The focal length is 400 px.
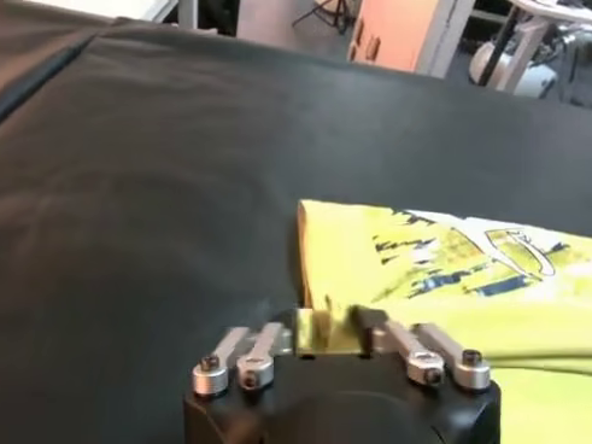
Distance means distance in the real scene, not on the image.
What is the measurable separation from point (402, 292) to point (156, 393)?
17.0cm

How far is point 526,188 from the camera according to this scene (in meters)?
0.416

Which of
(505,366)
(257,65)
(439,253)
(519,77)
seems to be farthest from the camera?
(519,77)

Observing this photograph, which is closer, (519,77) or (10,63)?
(10,63)

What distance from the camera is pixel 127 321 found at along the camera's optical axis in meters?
0.232

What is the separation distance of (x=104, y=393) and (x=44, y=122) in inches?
10.25

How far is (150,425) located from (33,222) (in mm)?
163

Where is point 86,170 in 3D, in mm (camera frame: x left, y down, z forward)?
(165, -40, 318)

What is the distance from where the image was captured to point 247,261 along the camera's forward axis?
0.922 feet

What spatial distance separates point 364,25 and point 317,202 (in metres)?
1.546

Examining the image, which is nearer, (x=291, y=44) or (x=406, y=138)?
(x=406, y=138)

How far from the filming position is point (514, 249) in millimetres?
315

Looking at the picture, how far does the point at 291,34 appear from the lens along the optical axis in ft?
9.577

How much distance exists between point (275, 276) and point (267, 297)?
1.8 cm

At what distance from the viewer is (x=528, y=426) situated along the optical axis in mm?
217

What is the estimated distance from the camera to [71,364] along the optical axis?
0.684 ft

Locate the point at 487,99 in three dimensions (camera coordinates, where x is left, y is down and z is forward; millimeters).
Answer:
(-285, -182, 574)

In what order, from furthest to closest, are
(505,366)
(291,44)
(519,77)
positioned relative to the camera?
(291,44)
(519,77)
(505,366)

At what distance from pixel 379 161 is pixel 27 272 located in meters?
0.309

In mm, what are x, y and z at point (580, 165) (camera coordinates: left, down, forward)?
(-356, -70, 477)

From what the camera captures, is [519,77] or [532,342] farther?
[519,77]

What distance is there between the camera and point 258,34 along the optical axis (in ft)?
9.172

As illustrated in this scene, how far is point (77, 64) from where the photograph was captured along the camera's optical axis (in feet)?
1.428
